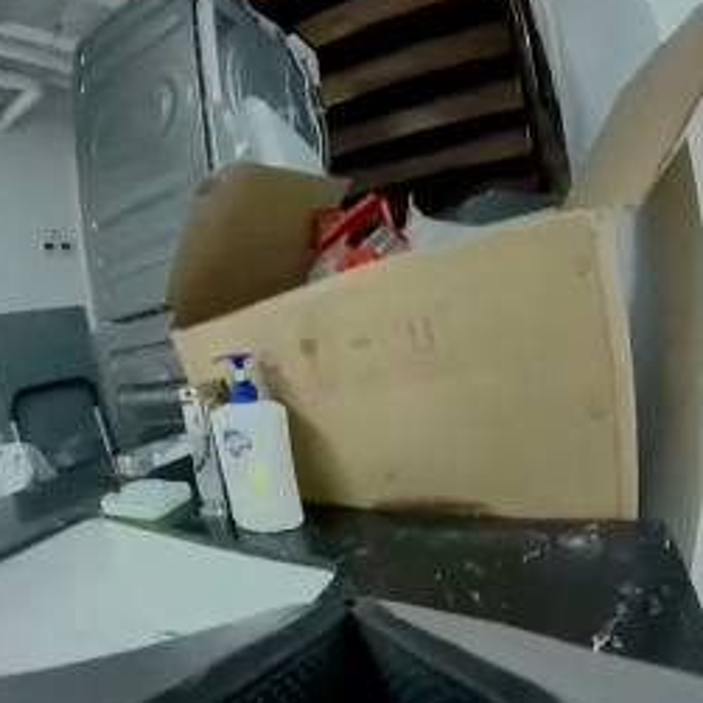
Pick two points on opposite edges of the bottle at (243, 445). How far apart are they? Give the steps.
Actual size: about 8.1 cm
Edge pixels: (218, 449), (290, 438)
Apparent size = sqrt((290 - 218)^2 + (449 - 438)^2) = 73 px
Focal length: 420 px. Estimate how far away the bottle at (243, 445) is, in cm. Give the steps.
Distance from the camera = focal length * actual size / apparent size = 420 * 8.1 / 73 = 46.6 cm
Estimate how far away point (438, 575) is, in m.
0.33
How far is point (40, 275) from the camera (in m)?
2.07
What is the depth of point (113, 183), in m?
0.90
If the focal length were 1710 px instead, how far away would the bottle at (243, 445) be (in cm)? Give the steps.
Distance from the camera = focal length * actual size / apparent size = 1710 * 8.1 / 73 = 189.7 cm
